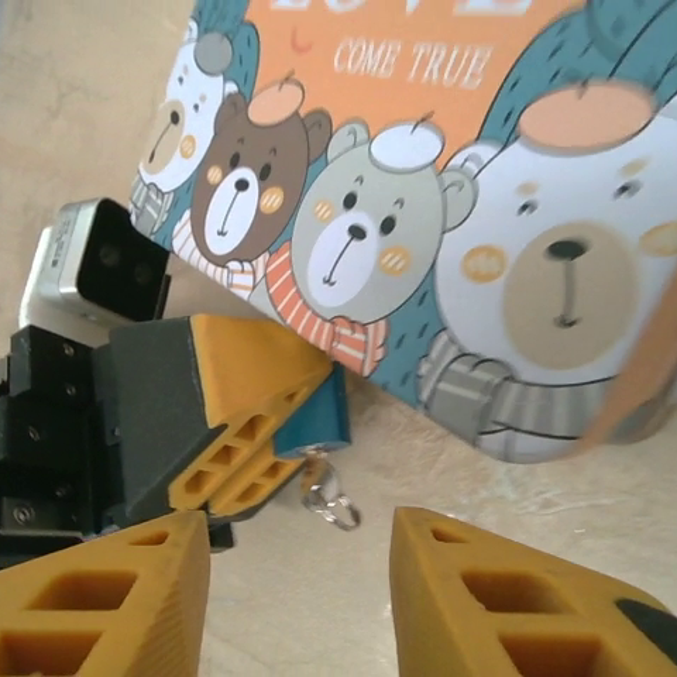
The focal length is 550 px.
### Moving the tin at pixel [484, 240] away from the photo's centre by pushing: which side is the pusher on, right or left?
Left.

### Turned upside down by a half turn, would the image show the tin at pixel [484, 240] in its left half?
Yes.

